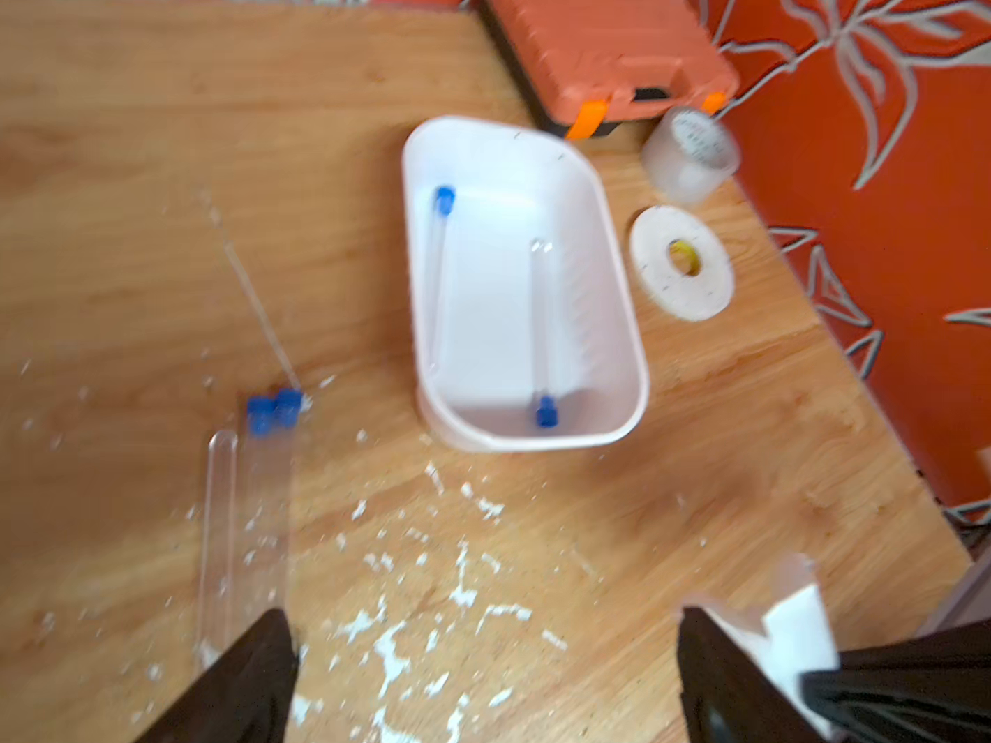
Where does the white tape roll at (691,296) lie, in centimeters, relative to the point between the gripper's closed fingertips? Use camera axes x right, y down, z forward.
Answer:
(20.0, -11.4, 36.7)
